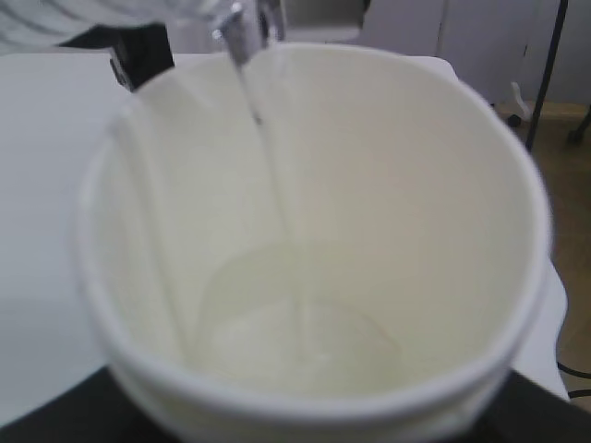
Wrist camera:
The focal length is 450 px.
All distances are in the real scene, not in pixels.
Q1. Distance, the spot at 469,68 to the spot at 18,251?
A1. 4.6 feet

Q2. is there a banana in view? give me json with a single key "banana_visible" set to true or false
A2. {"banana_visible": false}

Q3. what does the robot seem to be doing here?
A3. it seems to be working with a pale, round, open container close to the camera, though the exact goal isn't clear.

Q4. Depth of the spot at 491,23 from the viewer?
A4. 4.4 feet

Q5. Which is nearest the camera out of the spot at 76,342 and the wooden floor at 566,157?
A5. The spot at 76,342

Q6. Find the distance between the spot at 521,72 and the wooden floor at 566,157.
A6. 1.0 feet

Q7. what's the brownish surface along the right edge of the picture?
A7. it's the floor, seen past the edge of the table.

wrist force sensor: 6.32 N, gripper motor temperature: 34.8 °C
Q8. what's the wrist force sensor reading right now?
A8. the wrist force sensor reads 6.32 N.

